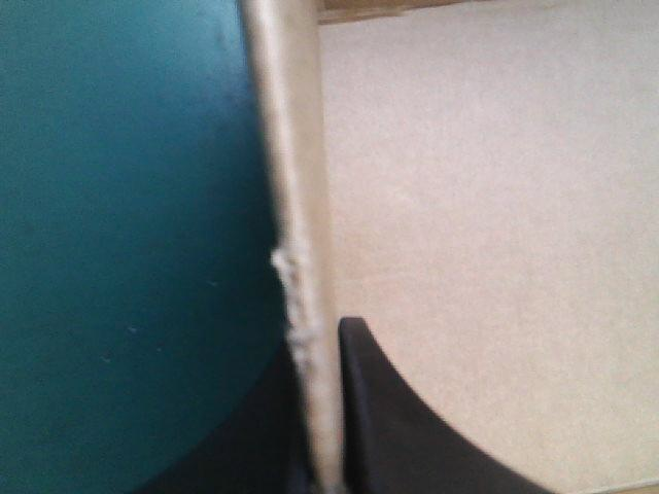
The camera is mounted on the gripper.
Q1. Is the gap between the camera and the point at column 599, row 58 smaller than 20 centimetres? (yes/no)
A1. yes

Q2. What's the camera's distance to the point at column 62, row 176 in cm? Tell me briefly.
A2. That's 15.3 centimetres.

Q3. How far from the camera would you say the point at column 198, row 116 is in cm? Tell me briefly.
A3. I'd say 15.3 centimetres.

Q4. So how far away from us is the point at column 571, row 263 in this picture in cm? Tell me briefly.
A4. It's 16.6 centimetres away.

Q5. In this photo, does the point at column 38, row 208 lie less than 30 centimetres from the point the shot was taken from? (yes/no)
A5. yes

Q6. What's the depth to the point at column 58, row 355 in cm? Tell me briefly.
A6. Depth: 16.4 centimetres.

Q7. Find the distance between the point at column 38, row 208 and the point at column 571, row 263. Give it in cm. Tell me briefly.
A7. About 16.7 centimetres apart.

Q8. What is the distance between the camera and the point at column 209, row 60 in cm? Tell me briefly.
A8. 15.1 centimetres.

